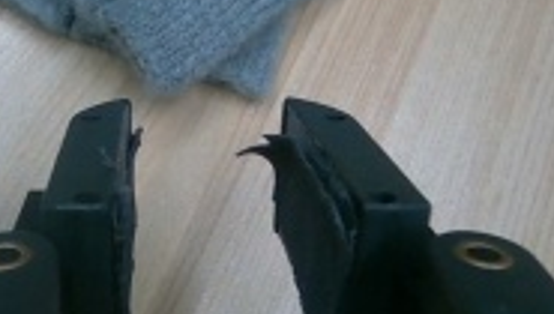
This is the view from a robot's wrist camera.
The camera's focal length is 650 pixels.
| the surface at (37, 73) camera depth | 14.1 centimeters |
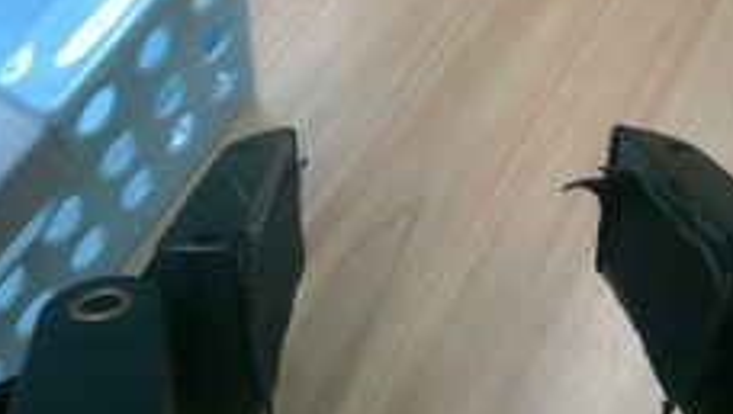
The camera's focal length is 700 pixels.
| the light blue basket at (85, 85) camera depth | 8.6 centimeters |
